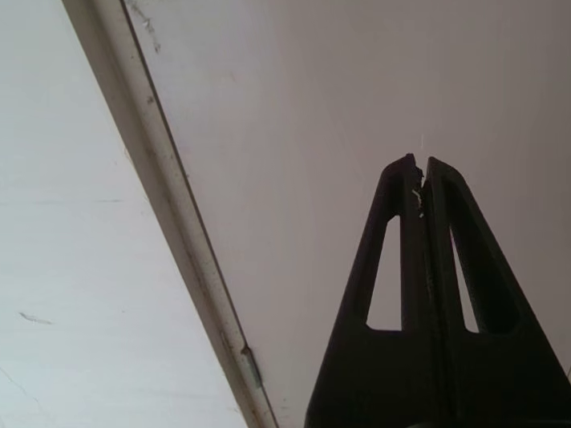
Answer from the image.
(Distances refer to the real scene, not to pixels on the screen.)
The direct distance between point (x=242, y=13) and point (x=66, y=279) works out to 42.6cm.
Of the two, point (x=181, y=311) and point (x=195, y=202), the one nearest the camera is point (x=195, y=202).
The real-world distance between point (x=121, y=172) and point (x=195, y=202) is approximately 9.1cm.
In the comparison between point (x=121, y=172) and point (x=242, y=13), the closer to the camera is point (x=242, y=13).
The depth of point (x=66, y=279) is 71.1cm.
